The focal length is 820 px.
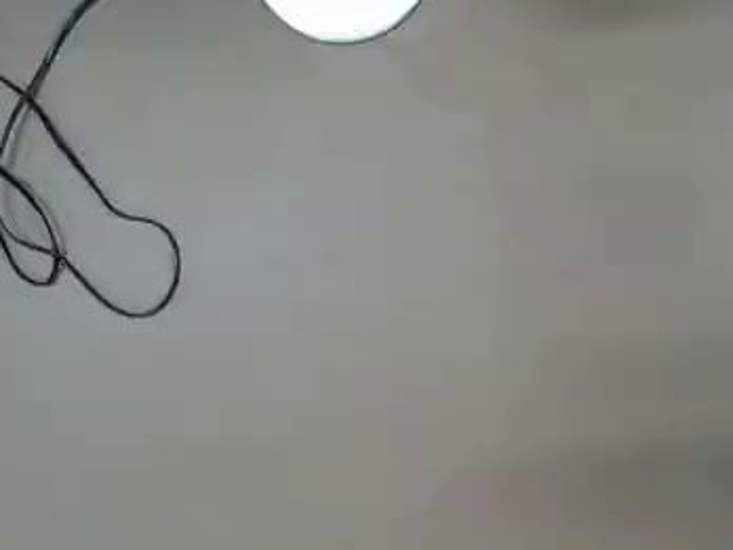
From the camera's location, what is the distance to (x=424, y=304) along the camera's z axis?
24.94 inches

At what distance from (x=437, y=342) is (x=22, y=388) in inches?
13.17

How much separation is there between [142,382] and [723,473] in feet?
1.52

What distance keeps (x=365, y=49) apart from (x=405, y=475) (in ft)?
1.08

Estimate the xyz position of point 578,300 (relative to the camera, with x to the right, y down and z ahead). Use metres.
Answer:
(0.163, 0.019, 0.616)

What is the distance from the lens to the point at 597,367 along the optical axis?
614mm

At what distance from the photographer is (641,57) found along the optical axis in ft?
2.01

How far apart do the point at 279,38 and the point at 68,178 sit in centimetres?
19.8

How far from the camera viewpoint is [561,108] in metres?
0.62

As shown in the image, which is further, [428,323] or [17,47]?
[17,47]

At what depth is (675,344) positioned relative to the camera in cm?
60.5

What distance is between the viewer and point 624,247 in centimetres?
61.2

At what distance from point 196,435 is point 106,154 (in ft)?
0.75

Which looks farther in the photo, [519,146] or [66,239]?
[66,239]

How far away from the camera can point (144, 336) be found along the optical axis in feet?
2.18

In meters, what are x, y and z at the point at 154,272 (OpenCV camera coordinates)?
(-0.164, 0.000, 0.664)

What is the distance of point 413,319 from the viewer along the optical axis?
635 mm

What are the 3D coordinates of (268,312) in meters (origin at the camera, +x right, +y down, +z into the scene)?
(-0.075, 0.031, 0.651)

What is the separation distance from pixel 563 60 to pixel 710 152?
0.433 feet

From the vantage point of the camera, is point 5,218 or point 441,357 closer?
point 441,357

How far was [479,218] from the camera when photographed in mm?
628
